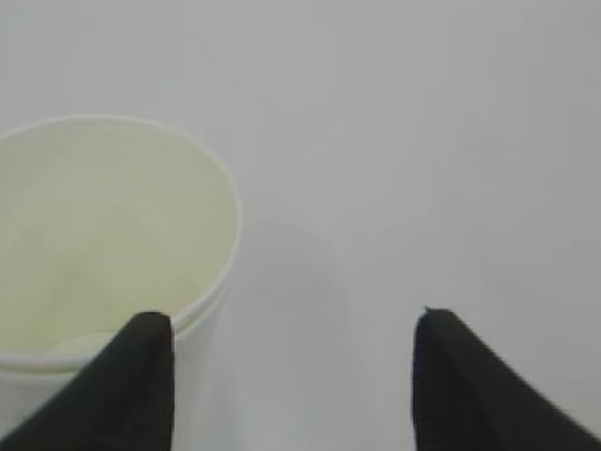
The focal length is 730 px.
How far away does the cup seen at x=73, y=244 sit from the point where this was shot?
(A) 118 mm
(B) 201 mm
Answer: B
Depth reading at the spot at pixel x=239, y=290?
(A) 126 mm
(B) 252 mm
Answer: B
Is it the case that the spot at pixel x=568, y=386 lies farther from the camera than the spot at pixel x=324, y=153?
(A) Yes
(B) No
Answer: B
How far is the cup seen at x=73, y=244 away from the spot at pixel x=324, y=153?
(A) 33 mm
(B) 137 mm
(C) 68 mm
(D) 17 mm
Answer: B
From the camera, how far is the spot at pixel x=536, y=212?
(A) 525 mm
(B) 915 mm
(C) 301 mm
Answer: C
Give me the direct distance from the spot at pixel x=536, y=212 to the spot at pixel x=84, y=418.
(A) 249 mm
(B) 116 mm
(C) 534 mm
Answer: A
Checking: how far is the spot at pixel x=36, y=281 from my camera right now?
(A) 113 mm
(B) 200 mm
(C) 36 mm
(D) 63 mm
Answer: B
